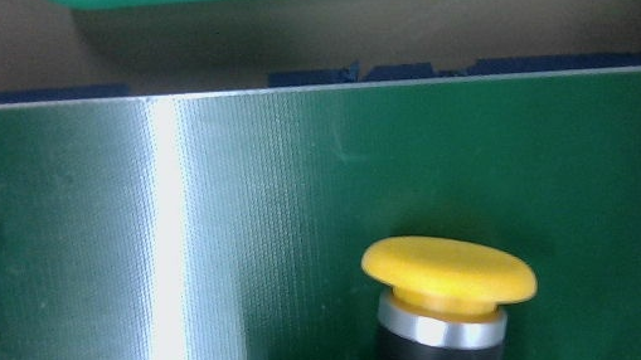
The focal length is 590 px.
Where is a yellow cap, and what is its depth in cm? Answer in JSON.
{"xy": [438, 276], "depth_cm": 13.1}
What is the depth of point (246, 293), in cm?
14.9
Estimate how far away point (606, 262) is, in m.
0.147
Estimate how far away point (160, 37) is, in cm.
20.9
